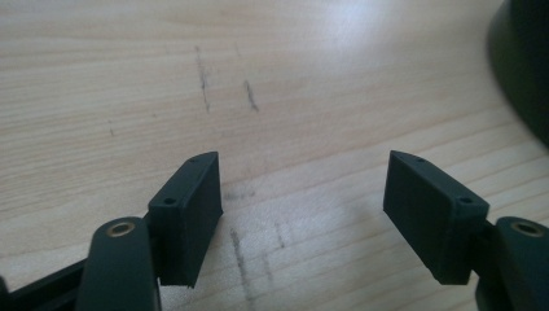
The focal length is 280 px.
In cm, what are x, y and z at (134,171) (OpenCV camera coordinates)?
(-5.7, 0.7, 11.5)

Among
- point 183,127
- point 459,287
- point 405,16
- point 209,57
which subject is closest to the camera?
point 459,287

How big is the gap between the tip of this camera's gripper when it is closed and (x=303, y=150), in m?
0.015

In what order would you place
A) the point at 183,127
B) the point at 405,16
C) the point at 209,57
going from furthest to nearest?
the point at 405,16 → the point at 209,57 → the point at 183,127

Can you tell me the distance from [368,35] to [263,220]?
125mm

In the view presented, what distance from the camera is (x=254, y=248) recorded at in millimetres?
104

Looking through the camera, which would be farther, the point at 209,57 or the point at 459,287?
the point at 209,57

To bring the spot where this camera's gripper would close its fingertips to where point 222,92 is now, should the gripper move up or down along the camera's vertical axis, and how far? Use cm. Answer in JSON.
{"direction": "up", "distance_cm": 3.7}

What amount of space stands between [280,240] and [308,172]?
3.1 centimetres

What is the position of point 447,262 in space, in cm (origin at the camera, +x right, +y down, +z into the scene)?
(4.2, 2.6, 6.8)

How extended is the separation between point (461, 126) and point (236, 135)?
11.1cm

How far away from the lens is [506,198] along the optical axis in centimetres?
12.2

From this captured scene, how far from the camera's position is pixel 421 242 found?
77mm

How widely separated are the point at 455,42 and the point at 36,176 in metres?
0.225

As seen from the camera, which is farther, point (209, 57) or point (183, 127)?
point (209, 57)

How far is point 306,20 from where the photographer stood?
166 millimetres

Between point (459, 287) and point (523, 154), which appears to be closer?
point (459, 287)

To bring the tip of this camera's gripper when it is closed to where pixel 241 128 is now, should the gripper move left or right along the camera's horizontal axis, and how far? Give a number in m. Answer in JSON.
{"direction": "left", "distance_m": 0.025}

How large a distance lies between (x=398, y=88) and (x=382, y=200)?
63mm

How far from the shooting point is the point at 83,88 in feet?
0.431

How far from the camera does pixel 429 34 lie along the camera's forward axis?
0.169m

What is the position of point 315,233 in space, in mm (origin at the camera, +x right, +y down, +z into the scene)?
(16, 31, 108)

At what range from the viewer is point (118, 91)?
0.433 feet

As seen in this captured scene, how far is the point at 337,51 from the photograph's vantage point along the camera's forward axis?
15.6cm

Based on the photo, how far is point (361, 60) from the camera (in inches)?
6.07

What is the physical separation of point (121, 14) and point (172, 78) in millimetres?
57

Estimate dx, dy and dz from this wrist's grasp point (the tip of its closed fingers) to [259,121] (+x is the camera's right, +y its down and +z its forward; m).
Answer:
(-0.017, -0.022, 0.018)
